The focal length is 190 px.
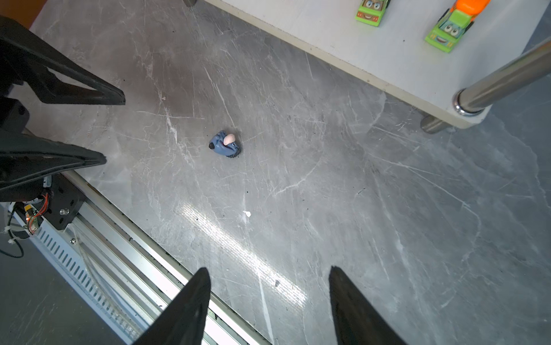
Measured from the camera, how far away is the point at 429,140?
0.894 feet

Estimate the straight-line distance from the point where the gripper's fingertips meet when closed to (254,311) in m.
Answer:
0.240

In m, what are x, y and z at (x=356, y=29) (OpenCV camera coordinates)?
(0.110, -0.162, 0.242)

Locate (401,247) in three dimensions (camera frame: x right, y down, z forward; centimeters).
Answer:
(18.0, 10.2, 26.2)

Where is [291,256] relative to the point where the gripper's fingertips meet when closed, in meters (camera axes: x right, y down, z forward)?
(0.033, 0.072, 0.189)

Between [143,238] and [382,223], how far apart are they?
37.9 centimetres

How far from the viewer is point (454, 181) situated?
26.1 cm

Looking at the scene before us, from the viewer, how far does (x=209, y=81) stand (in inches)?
13.48

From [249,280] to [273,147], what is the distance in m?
0.193

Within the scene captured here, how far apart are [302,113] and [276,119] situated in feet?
0.139

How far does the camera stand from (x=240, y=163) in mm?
314

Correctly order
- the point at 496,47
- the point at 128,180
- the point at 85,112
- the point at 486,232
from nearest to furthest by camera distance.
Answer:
the point at 496,47 < the point at 486,232 < the point at 128,180 < the point at 85,112

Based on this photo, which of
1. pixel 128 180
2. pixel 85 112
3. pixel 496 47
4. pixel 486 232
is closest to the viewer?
pixel 496 47

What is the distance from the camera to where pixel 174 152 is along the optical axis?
33.6cm

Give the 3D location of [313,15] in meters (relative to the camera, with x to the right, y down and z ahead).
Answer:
(0.058, -0.186, 0.255)

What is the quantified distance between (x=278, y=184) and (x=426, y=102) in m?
0.205

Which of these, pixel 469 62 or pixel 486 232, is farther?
pixel 486 232

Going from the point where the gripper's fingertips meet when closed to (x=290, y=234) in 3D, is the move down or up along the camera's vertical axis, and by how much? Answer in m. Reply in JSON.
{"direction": "down", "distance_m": 0.044}

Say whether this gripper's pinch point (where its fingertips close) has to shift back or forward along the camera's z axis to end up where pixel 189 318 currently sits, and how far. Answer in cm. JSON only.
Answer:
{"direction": "back", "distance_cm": 2.3}

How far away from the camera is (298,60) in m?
0.320

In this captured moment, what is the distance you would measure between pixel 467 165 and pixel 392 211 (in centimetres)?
11.5

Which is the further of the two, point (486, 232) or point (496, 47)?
point (486, 232)

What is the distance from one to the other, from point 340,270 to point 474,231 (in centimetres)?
28.6

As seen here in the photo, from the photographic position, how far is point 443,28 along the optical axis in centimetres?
20.5

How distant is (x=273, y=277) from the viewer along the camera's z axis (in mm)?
284

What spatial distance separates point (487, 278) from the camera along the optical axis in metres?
0.242
